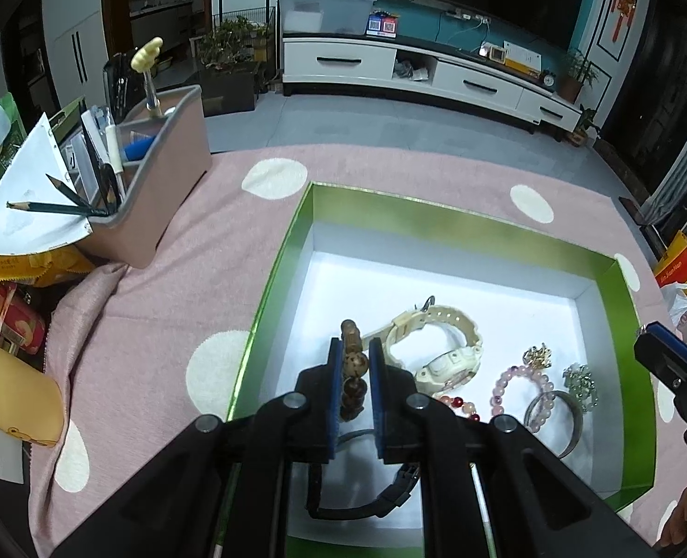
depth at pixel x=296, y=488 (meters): 0.137
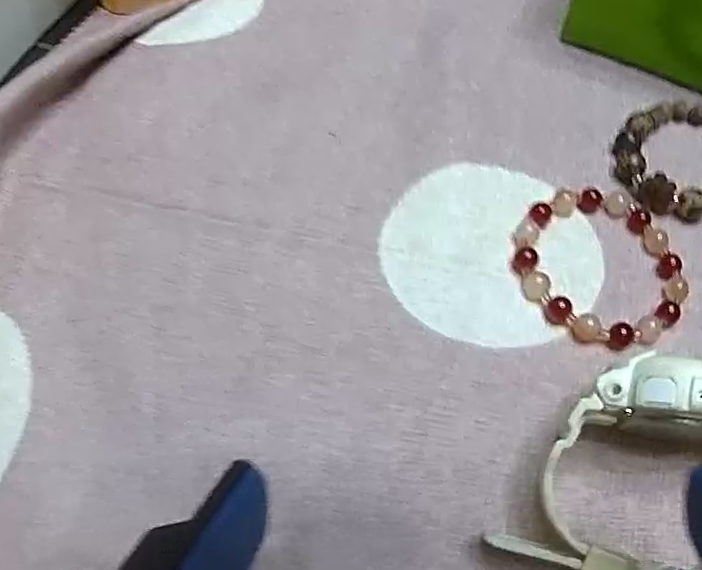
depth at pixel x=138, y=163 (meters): 0.219
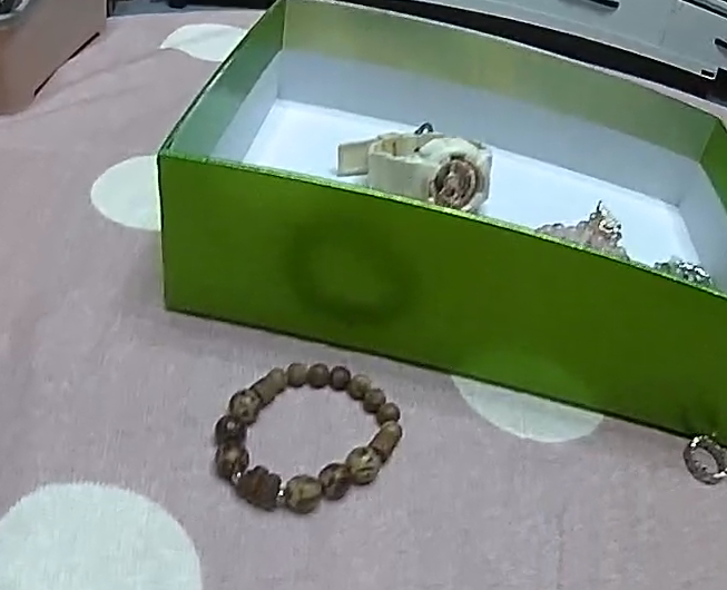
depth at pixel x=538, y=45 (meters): 1.922
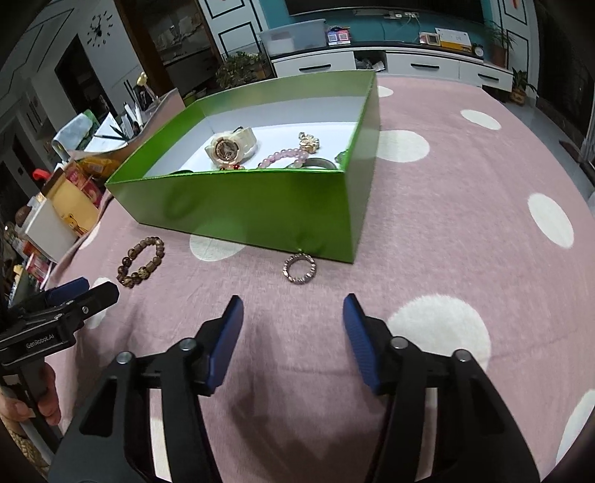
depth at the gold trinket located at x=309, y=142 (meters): 0.227
